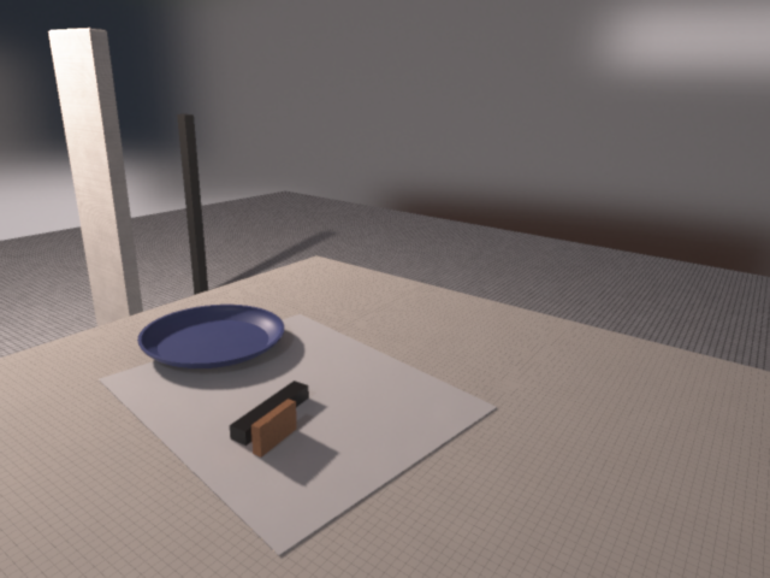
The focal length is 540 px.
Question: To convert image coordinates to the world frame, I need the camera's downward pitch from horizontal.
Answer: 20°.

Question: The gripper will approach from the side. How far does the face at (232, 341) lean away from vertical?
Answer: 90°.

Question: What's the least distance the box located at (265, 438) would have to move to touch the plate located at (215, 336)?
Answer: 13.5 centimetres.

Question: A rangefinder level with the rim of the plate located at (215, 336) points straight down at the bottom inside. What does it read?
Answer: 1.7 centimetres.

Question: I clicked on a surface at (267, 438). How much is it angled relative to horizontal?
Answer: 90°.

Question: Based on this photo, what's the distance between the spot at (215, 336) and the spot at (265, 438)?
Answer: 28.0 centimetres.

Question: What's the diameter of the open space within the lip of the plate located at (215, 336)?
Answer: 18.4 centimetres.

